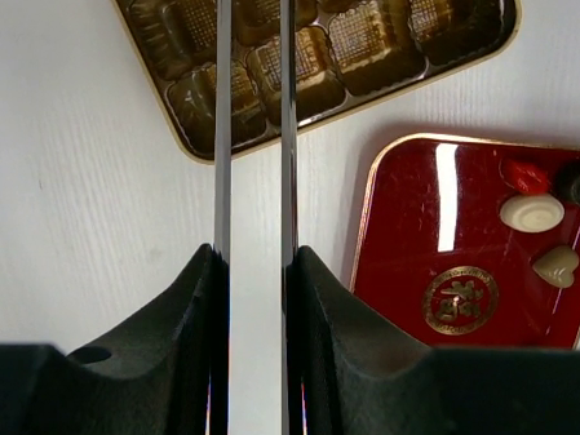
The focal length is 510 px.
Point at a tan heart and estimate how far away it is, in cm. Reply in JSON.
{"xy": [554, 267], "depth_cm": 34.0}
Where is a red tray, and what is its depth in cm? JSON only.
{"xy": [434, 232], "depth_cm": 33.8}
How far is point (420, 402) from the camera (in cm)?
4.3
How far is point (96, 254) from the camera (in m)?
0.34
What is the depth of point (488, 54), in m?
0.25
